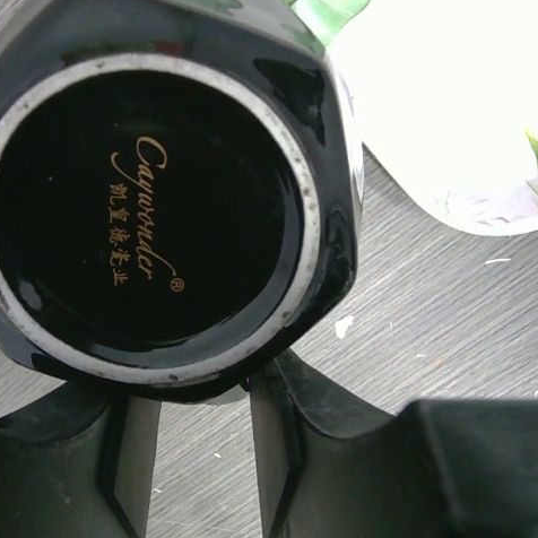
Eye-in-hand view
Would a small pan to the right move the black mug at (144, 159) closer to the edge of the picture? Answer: yes
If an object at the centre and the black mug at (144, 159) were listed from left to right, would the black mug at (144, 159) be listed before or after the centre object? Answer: before
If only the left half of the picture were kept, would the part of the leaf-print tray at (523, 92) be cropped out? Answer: yes
